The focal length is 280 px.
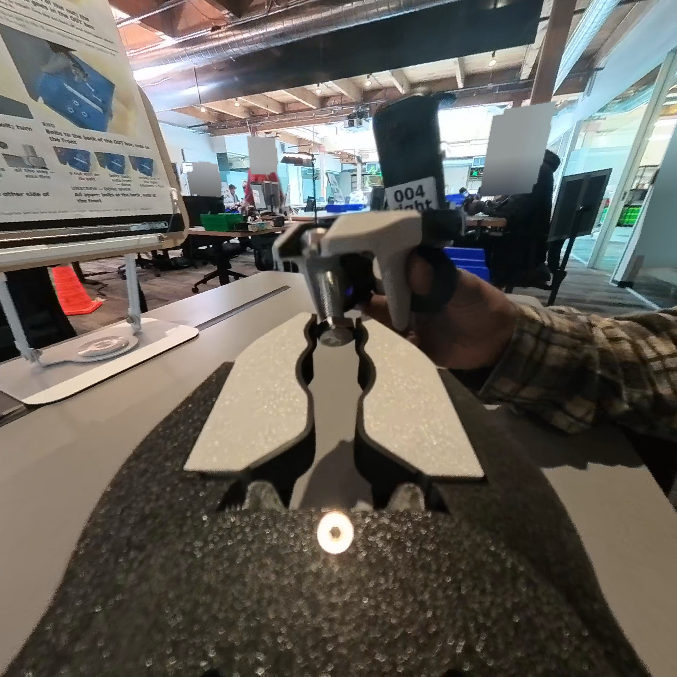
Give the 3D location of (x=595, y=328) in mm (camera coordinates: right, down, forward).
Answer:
(217, -8, 240)

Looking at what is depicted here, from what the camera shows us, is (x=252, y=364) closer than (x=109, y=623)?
No

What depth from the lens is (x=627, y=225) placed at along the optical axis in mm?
3795

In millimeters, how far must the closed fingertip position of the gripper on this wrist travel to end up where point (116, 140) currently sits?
457

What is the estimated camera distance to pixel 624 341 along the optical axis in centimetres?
23.6

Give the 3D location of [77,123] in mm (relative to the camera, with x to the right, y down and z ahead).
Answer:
(-315, -259, 342)

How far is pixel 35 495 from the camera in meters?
0.22

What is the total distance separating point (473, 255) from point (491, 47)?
13.379 ft

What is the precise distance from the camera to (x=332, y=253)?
112mm

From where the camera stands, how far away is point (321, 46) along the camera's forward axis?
363.0cm

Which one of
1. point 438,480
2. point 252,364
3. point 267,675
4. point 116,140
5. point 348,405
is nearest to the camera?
point 267,675

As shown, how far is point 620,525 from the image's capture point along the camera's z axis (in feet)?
0.65

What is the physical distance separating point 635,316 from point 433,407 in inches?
11.87

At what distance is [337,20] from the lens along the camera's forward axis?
3.07 metres

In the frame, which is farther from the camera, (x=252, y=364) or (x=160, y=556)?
(x=252, y=364)

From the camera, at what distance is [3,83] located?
28.9 centimetres

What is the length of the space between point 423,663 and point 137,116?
23.28 inches

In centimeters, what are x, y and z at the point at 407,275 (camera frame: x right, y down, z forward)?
(3.7, -3.3, 15.1)

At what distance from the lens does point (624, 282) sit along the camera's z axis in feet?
10.59

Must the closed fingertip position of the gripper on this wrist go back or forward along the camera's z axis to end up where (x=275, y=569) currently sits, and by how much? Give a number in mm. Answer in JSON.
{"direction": "back", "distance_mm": 99}

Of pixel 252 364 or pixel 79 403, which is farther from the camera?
pixel 79 403

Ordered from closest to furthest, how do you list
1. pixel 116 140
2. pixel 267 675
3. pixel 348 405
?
pixel 267 675 → pixel 348 405 → pixel 116 140

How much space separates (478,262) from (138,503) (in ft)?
2.28

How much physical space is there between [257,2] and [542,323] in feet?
17.73

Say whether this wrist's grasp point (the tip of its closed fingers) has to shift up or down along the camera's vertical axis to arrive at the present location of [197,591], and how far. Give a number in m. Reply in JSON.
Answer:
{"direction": "down", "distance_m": 0.048}

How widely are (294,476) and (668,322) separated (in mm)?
339

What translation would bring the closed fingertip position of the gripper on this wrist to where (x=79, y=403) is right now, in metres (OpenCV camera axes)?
(-0.292, 0.084, 0.177)
